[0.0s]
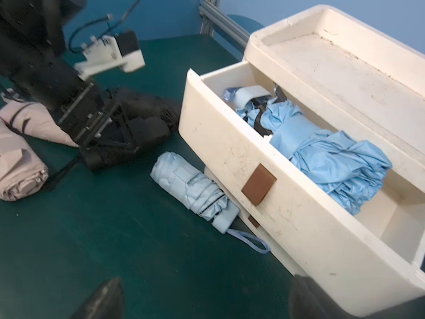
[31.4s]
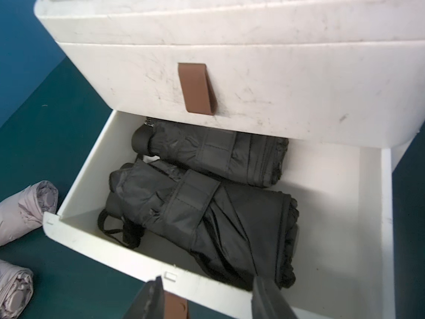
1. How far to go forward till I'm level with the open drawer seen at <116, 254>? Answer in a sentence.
The open drawer seen at <116, 254> is 7.0 cm ahead.
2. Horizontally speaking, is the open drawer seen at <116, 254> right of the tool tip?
No.
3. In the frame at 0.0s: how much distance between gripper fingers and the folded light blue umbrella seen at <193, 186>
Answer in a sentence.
I'd put it at 31.8 cm.
